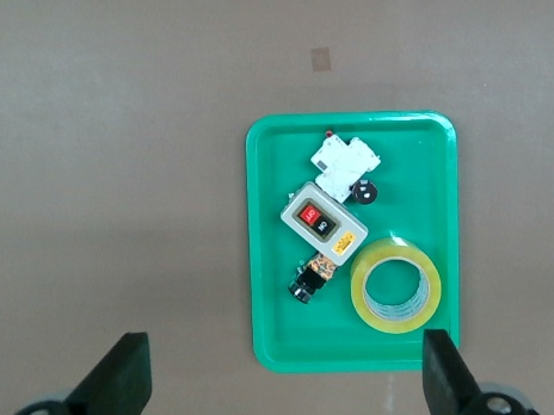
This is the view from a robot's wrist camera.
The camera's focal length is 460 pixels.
width across the tape @ (402, 317) (inches): 4.3
distance from the green tray @ (320, 335) to the tape @ (402, 317) (inches): 4.6
